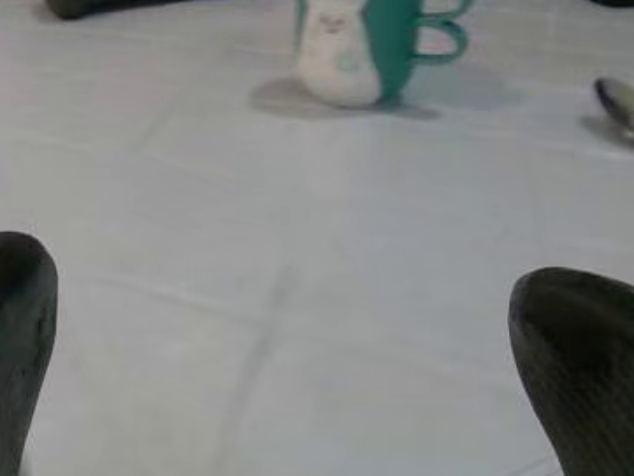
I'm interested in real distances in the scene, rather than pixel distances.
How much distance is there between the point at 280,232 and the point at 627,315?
24.9cm

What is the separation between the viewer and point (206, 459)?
0.692 ft

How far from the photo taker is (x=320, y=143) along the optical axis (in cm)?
41.4

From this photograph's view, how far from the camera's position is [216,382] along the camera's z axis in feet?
0.785

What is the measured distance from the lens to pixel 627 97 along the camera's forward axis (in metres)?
0.434

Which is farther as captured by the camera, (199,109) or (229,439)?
(199,109)

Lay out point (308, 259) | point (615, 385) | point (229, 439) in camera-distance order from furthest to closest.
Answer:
point (308, 259) → point (229, 439) → point (615, 385)

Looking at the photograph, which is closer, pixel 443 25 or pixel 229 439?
pixel 229 439

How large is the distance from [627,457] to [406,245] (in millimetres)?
246

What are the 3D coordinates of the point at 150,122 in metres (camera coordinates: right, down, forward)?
(-0.103, -0.072, 0.434)

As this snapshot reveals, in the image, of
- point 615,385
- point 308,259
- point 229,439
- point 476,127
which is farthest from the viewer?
point 476,127

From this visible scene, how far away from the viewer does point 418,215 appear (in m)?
0.346

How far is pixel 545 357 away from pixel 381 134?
34.0cm

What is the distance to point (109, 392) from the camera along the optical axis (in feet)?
0.761

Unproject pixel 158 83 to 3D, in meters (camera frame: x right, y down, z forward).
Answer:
(-0.111, -0.109, 0.494)

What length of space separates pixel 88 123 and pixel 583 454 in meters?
0.395

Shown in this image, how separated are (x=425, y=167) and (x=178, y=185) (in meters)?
0.133

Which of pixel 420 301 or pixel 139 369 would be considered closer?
pixel 139 369

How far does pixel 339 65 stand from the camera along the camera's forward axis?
1.422 ft

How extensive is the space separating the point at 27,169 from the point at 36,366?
313 mm

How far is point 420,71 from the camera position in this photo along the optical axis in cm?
52.9

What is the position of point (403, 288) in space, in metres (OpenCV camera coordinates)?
(0.034, 0.020, 0.293)

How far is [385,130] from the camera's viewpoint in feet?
1.418
